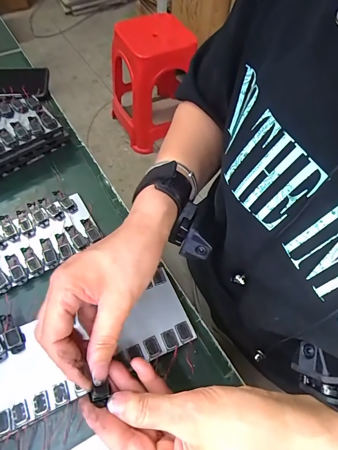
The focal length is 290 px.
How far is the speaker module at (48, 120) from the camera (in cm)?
38.9
